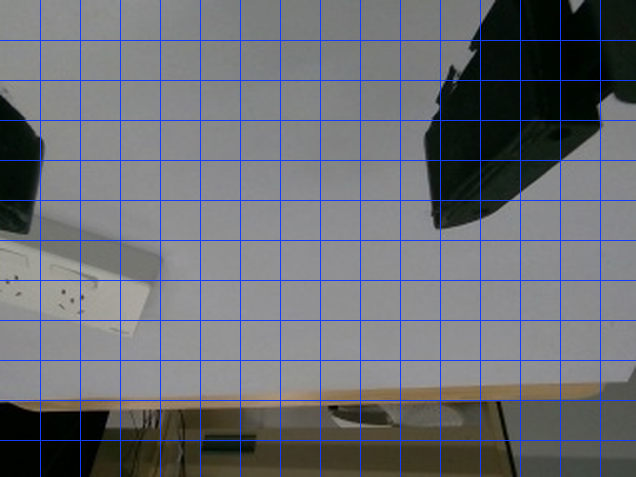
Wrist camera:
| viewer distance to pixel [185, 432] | 163.2 cm |
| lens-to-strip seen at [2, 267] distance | 26.2 cm |
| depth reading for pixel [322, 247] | 26.9 cm |
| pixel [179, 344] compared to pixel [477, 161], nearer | Pixel [477, 161] |
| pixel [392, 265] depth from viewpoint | 27.8 cm |
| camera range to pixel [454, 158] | 8.2 cm |
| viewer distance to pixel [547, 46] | 6.3 cm |
